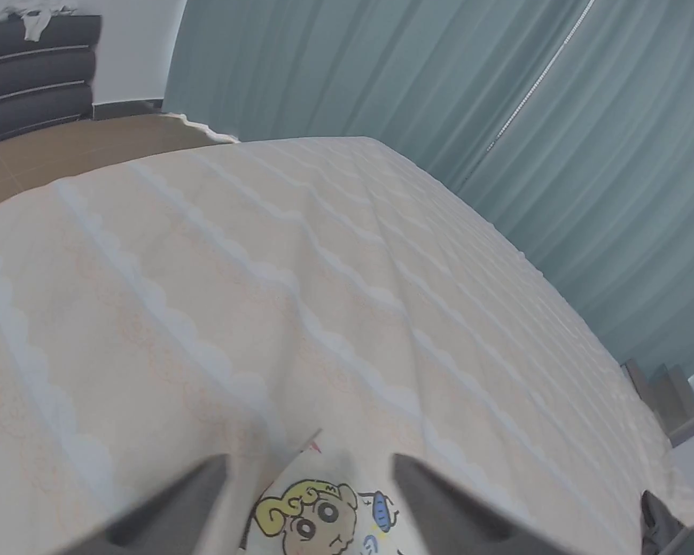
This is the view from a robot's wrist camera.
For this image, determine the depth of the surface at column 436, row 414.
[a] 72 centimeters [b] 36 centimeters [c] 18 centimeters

c

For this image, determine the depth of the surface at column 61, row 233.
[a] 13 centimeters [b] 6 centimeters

a

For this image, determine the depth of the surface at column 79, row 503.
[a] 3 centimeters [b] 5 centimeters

b

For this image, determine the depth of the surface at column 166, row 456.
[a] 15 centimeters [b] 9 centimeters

b

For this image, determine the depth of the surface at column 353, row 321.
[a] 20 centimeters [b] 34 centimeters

a

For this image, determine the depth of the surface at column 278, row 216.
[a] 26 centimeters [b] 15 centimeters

a

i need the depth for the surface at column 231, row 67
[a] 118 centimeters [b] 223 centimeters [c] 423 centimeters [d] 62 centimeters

a

